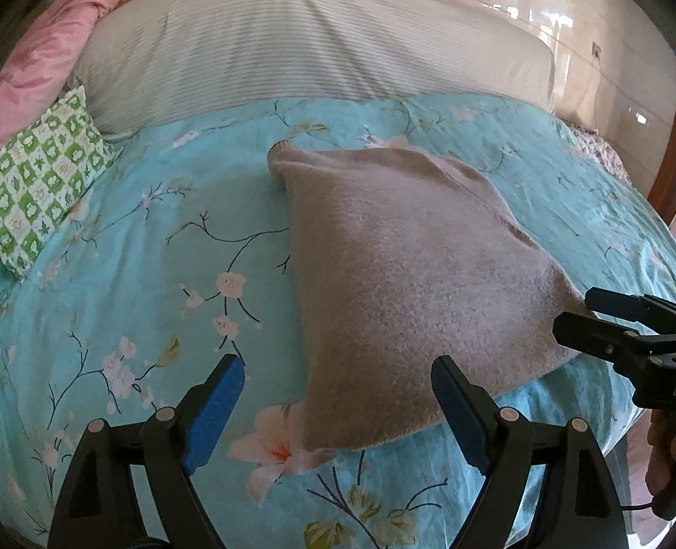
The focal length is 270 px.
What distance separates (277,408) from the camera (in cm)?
15.4

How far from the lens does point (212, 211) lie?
0.935 ft

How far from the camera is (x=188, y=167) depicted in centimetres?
34.6

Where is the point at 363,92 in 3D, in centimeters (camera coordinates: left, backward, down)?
(-5.5, -50.5, -40.4)

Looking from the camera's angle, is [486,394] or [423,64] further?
[423,64]

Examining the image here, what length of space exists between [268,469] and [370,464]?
6.0cm

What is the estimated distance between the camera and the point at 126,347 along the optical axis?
0.17 m

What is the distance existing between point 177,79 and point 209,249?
1.453ft

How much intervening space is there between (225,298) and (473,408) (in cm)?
19.6

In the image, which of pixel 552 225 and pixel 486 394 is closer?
pixel 486 394

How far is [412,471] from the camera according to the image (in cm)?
12.6

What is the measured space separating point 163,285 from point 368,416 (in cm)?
21.2

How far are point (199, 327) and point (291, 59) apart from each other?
1.737 feet

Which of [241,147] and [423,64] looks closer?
[241,147]

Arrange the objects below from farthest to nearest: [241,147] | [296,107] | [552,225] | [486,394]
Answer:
1. [296,107]
2. [241,147]
3. [552,225]
4. [486,394]

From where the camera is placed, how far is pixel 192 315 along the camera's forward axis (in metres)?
0.20

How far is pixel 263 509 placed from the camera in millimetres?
109

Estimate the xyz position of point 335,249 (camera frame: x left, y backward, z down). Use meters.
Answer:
(0.001, -0.163, -0.015)

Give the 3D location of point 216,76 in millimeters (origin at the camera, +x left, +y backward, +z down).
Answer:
(244, -404, -403)

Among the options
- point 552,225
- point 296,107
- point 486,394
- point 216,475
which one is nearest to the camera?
point 486,394

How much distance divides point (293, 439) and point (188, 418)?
9.4 cm

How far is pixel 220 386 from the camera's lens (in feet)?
0.29

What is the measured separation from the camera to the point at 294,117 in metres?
0.42
